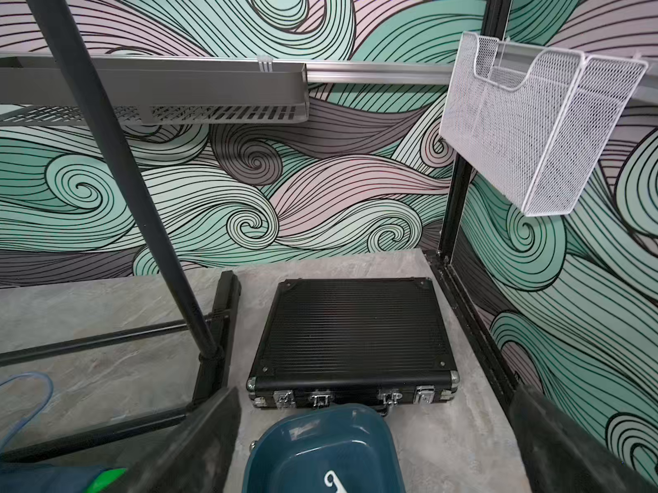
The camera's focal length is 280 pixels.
Moving straight along its axis, the tool tip reaches the level of the basket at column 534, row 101 after 268 mm.
To reach the basket, the hand has to go right.
In the end effector frame, the vertical misalignment between the approach axis and the basket is 83 mm up.
